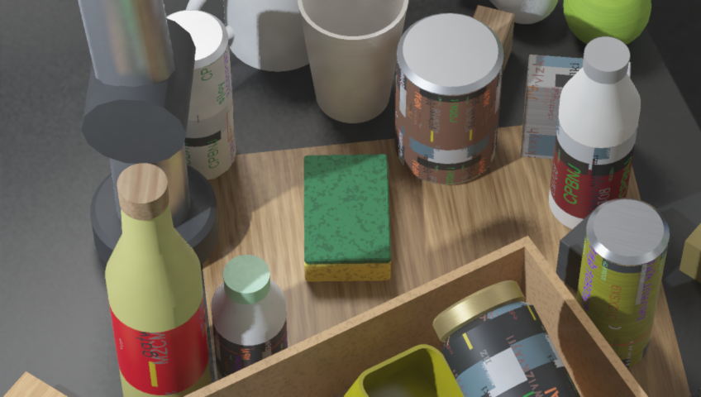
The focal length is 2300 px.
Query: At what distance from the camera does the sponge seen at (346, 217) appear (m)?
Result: That's 1.60 m.
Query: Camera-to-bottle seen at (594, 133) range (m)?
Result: I'd say 1.54 m.
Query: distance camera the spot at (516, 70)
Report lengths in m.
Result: That's 1.72 m.
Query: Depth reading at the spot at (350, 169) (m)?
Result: 1.63 m.
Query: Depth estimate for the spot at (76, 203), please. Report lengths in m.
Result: 1.65 m from the camera.
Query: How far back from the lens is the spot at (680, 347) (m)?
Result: 1.57 m or so.
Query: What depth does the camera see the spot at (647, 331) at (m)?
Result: Close to 1.53 m.
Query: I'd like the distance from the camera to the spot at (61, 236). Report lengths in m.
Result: Estimated at 1.63 m.
